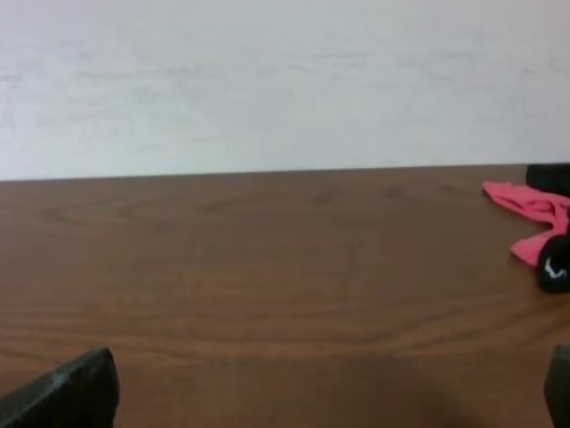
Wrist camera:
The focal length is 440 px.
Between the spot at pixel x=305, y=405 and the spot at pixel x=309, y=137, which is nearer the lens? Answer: the spot at pixel x=305, y=405
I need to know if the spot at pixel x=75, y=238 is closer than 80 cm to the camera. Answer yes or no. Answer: yes
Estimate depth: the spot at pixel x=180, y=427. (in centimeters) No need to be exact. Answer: 28 cm
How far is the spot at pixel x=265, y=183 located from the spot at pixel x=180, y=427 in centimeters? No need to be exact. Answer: 35 cm
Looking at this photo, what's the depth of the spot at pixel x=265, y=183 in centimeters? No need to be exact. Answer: 58 cm
